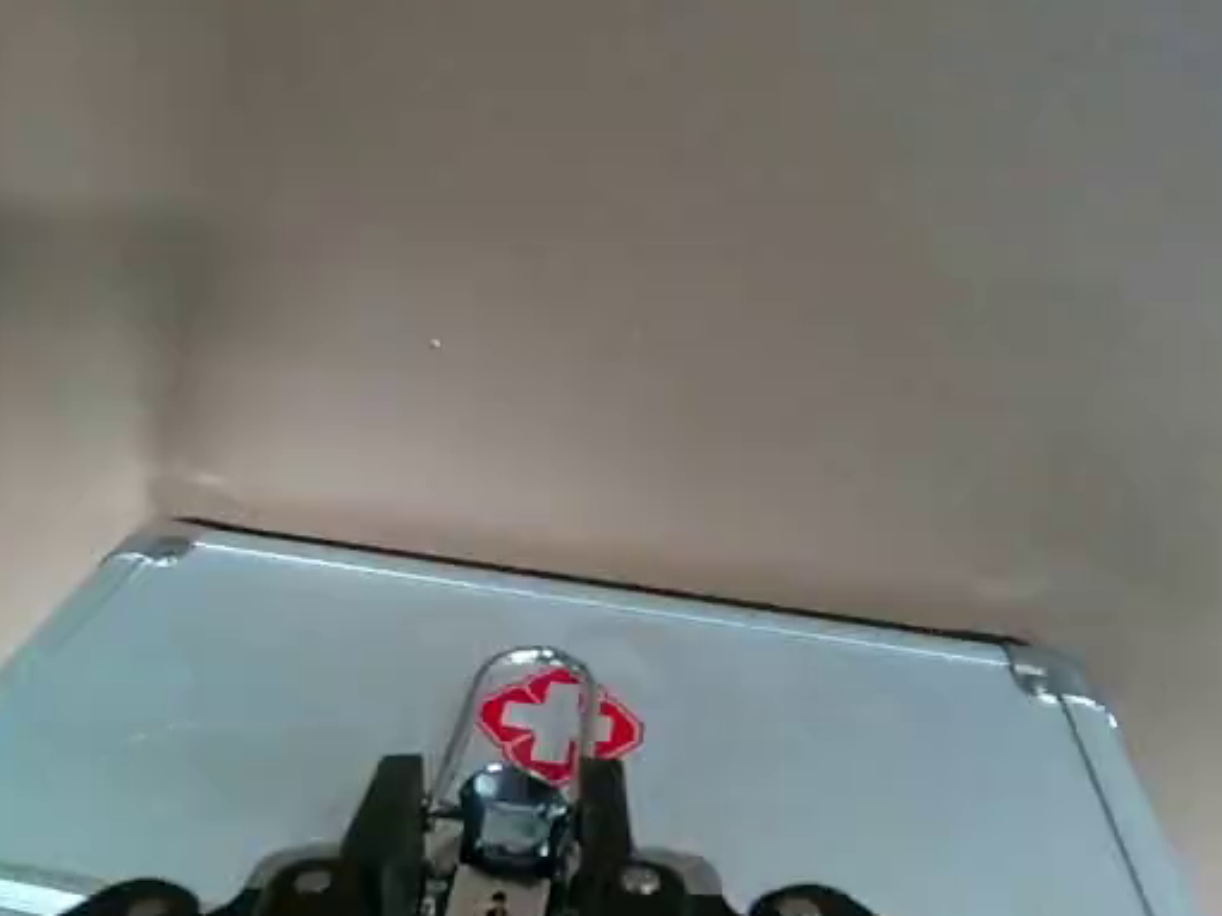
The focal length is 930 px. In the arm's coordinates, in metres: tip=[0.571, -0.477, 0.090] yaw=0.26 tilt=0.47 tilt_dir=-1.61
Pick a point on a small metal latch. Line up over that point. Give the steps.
Small metal latch: at (481, 912)
Spot straight below the gripper: (505, 806)
Offset right in the picture ≈ 0.000 m
Offset up in the picture ≈ -0.003 m
Picture right, in the arm's axes = (cos(yaw), sin(yaw)) = (cos(0.26), sin(0.26)) = (0.966, 0.257)
Picture up, in the arm's axes = (-sin(yaw), cos(yaw)) = (-0.257, 0.966)
Move = offset right * picture right + offset up * picture up = 0.000 * (0.966, 0.257) + (-0.003) * (-0.257, 0.966) = (0.001, -0.003) m
New position = tip + move = (0.571, -0.477) + (0.001, -0.003) = (0.572, -0.480) m
Length of the move = sqrt(0.001^2 + (-0.003)^2) = 0.003 m
Lined up to begin with (within 0.02 m)? 0.003 < 0.02, so yes
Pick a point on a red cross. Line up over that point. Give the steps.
Red cross: at (558, 716)
Spot straight below the gripper: (505, 806)
Offset right in the picture ≈ 0.004 m
Offset up in the picture ≈ -0.013 m, after correcting for the viewing angle (in raw pixels, the point is above the landing spot)
Picture right, in the arm's axes = (cos(yaw), sin(yaw)) = (cos(0.26), sin(0.26)) = (0.966, 0.257)
Picture up, in the arm's axes = (-sin(yaw), cos(yaw)) = (-0.257, 0.966)
Move = offset right * picture right + offset up * picture up = 0.004 * (0.966, 0.257) + (-0.013) * (-0.257, 0.966) = (0.007, -0.012) m
New position = tip + move = (0.571, -0.477) + (0.007, -0.012) = (0.578, -0.489) m
Length of the move = sqrt(0.007^2 + (-0.012)^2) = 0.014 m
Lined up to begin with (within 0.02 m)? 0.014 < 0.02, so yes
